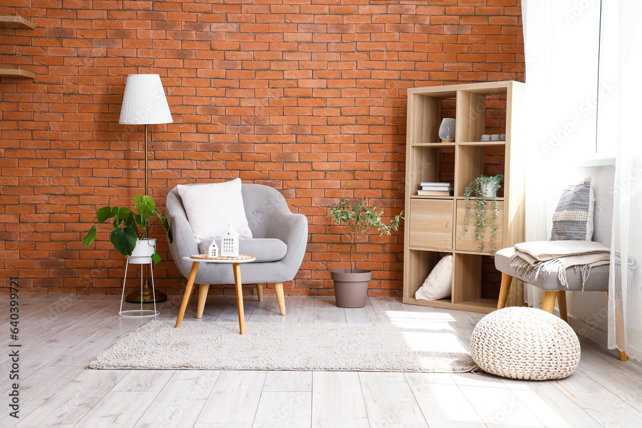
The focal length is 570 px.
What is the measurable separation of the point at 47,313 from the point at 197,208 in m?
1.14

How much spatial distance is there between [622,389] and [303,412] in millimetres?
1275

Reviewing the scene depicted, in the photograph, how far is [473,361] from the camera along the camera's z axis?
2.54 m

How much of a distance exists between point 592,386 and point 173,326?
2.13 metres

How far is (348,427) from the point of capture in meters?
1.84

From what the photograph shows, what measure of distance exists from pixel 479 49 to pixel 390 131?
895 mm

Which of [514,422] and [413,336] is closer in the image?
[514,422]

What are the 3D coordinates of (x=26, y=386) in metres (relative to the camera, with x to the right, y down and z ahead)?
(-1.14, 0.67, 2.19)

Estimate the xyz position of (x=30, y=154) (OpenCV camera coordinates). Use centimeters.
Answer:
(-216, -44, 421)

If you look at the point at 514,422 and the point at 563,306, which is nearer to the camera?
the point at 514,422

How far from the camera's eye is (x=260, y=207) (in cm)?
398

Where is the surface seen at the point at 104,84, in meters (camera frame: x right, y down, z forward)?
(-1.60, -0.96, 4.21)

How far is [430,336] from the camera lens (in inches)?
119

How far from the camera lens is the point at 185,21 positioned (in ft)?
13.8

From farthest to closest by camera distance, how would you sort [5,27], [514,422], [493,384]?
[5,27] > [493,384] > [514,422]

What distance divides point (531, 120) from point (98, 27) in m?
3.13

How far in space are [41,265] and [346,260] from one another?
2279 mm

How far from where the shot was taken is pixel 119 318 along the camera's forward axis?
3443mm

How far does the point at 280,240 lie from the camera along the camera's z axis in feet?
11.5

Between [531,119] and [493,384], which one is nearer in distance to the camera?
[493,384]

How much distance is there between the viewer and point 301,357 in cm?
257

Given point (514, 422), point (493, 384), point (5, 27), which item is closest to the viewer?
point (514, 422)

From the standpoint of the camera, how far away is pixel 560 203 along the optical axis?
3217 mm
